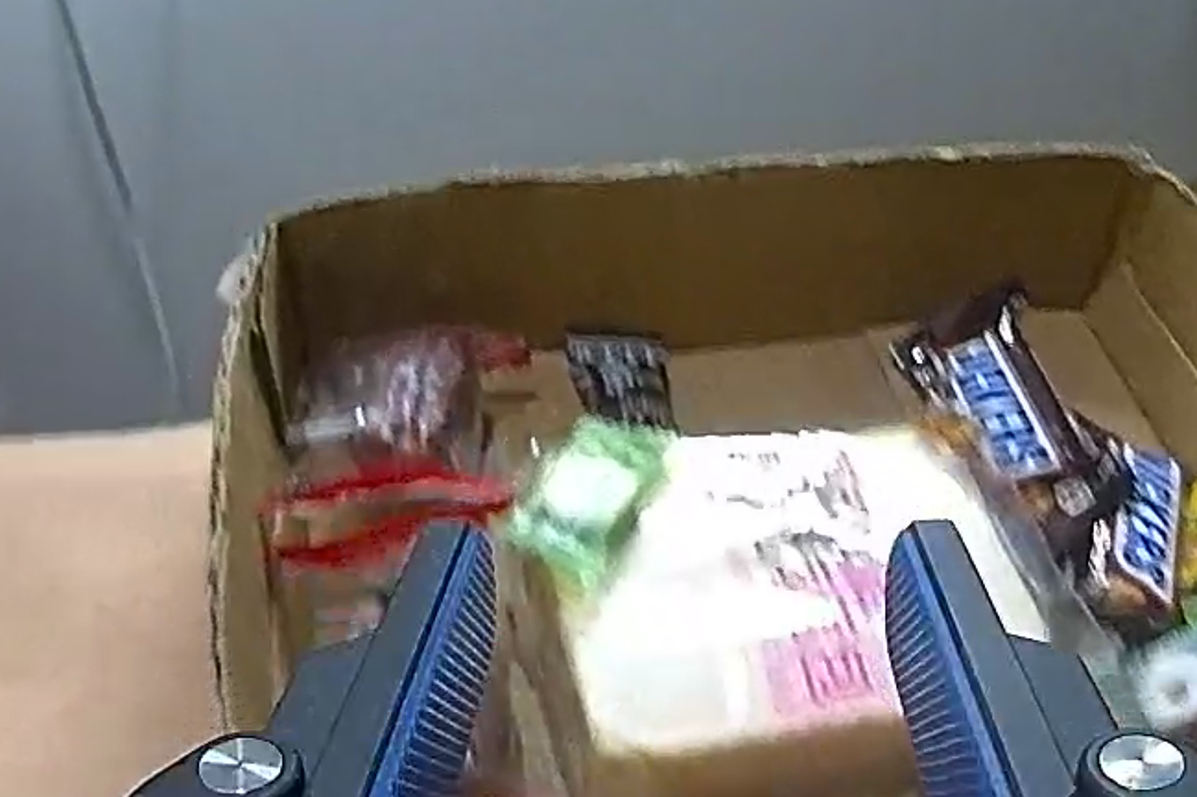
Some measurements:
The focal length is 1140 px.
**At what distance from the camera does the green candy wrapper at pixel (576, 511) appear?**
Roughly 0.231 m

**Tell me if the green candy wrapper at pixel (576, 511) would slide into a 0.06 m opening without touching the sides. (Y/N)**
Y

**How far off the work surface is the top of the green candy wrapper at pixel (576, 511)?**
Roughly 0.044 m

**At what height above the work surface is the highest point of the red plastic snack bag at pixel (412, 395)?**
Roughly 0.047 m

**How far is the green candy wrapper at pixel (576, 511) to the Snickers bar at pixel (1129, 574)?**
Roughly 0.131 m

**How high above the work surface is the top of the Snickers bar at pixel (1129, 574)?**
Roughly 0.029 m

